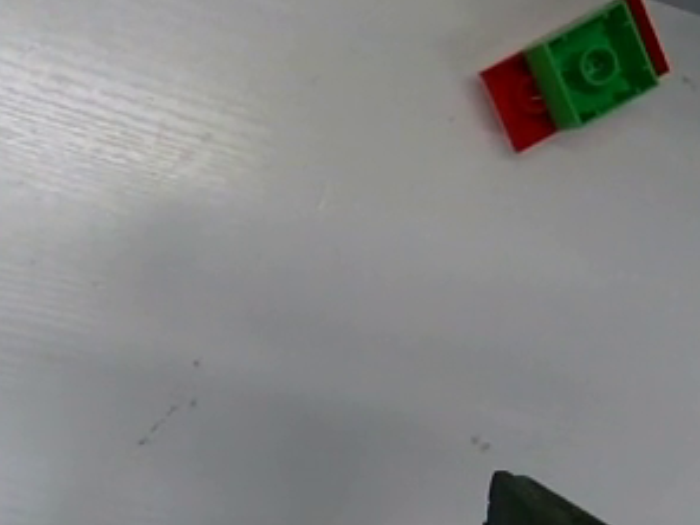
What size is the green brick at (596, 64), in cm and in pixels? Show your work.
Actual span ≈ 3.6 cm
Opposite edges: (543, 91), (642, 42)
Span in the image = √((642 - 543)² + (91 - 42)²) = 110 px
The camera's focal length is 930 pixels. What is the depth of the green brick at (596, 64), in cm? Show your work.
Distance from the camera = focal length × actual span / span in the image = 930 × 3.6 / 110 = 30.4 cm
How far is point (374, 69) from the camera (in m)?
0.34
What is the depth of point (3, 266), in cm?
34.0
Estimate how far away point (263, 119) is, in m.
0.34
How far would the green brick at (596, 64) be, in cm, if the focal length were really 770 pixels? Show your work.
Distance from the camera = focal length × actual span / span in the image = 770 × 3.6 / 110 = 25.2 cm
